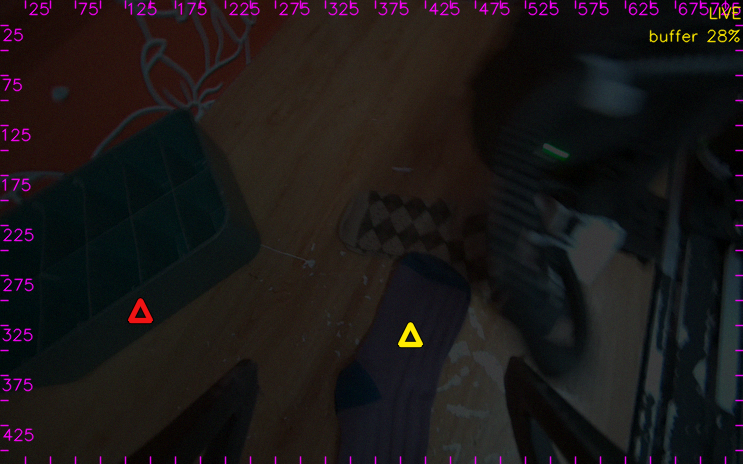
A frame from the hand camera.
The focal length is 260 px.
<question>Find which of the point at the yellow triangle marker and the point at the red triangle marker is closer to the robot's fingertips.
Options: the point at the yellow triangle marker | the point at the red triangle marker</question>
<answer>the point at the yellow triangle marker</answer>
